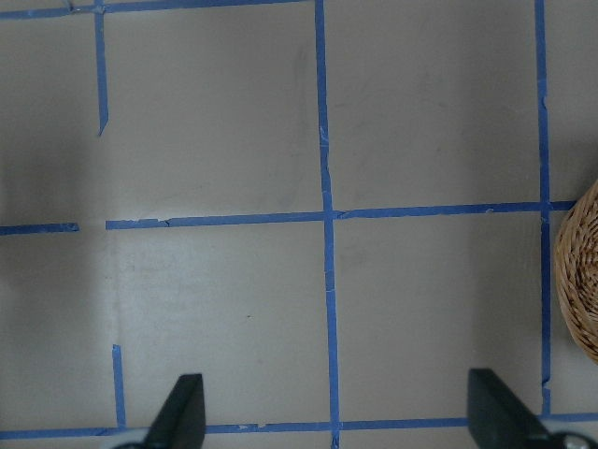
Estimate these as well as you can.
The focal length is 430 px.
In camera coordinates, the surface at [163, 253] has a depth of forty-nine centimetres.
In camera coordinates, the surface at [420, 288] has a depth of forty-eight centimetres.
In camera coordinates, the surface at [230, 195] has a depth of forty-eight centimetres.
